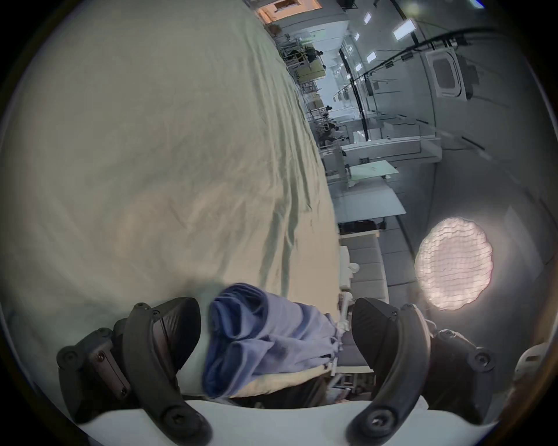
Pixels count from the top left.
Q1. Could you check which is nearer to the camera, the point at (291, 88) or the point at (200, 241)?
A1. The point at (200, 241)

Q2. Estimate the real-world distance between the point at (200, 241) and the point at (156, 225).
A2. Approx. 3.4cm

Q3. How far off is the point at (318, 293) from whoever took this picture?
A3. Approx. 41.1cm

Q4. Tell me how far into the scene the point at (397, 153) sits, measured from the camera.
A4. Approx. 488.3cm

Q5. please estimate depth for the point at (329, 214)
A5. Approx. 90.8cm

Q6. Okay, the point at (242, 80) versus the point at (156, 225): which one's closer to the camera?
A6. The point at (156, 225)

